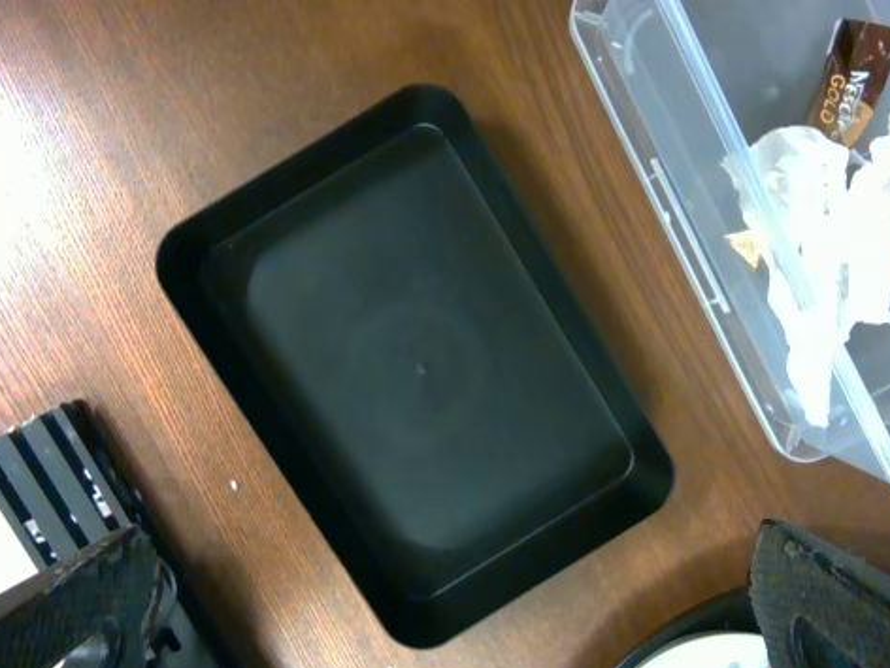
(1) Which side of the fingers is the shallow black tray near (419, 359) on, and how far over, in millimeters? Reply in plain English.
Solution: The lateral shift required before the jaws line up with the shallow black tray near (419, 359) is 25 mm left.
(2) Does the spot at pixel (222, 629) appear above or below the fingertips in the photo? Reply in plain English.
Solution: In the photo, the spot at pixel (222, 629) is below the fingertips.
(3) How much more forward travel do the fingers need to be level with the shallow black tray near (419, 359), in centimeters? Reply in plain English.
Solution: For the fingertips to be even with the shallow black tray near (419, 359), the arm must advance 25.6 cm.
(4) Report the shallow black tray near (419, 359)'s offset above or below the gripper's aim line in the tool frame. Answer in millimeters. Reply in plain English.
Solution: The gripper's vertical error to the shallow black tray near (419, 359), expressed in its own frame, is 100 mm down.
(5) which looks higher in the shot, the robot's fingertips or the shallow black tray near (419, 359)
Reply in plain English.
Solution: In the shot, the shallow black tray near (419, 359) appears higher than the robot's fingertips.
